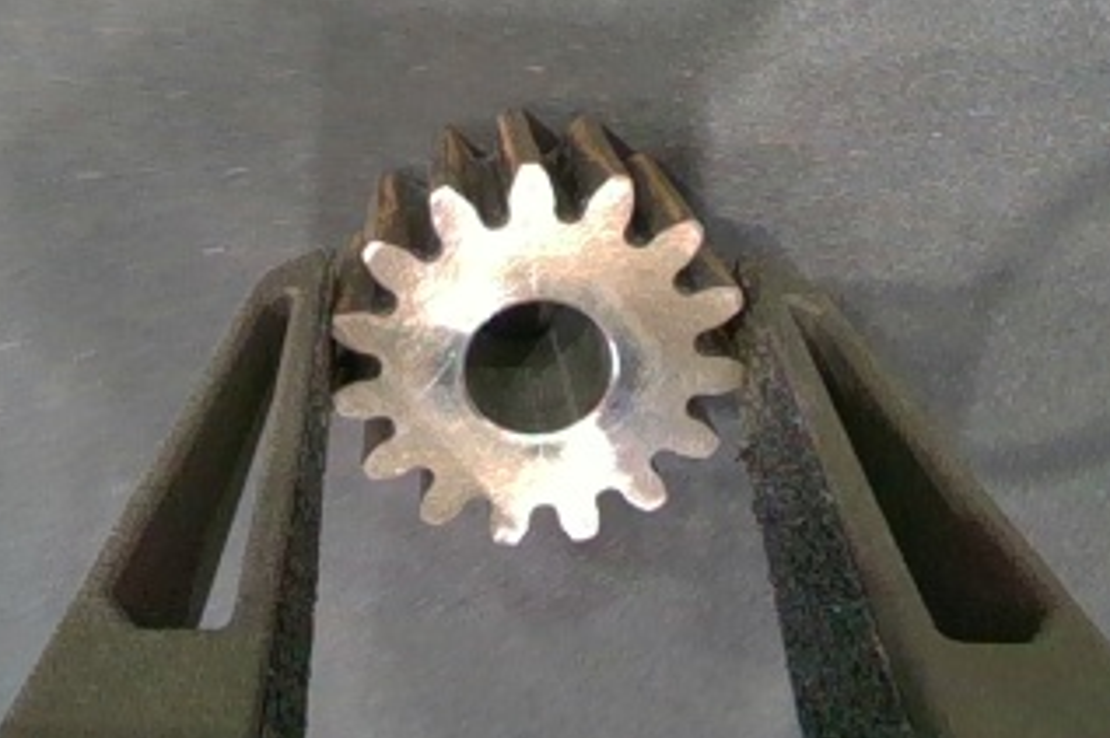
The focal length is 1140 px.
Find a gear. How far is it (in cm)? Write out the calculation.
Location: (540, 288)
Opposite edges: (334, 327), (719, 327)
Span in the image = 719 − 334 = 385 px
Actual span ≈ 3.9 cm
Distance = focal length × actual span ÷ span in the image = 1140 × 3.9 ÷ 385 = 11.5 cm
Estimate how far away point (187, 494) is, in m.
0.09
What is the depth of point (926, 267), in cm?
13.9
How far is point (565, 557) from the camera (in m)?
0.15
